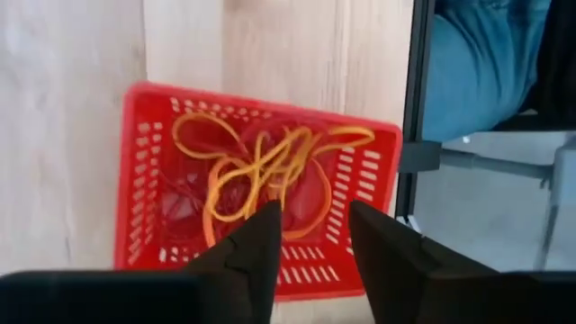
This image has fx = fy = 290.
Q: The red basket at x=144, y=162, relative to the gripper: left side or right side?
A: Left
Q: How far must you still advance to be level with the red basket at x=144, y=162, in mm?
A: 47 mm
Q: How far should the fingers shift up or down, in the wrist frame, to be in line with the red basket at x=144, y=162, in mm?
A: 4 mm up
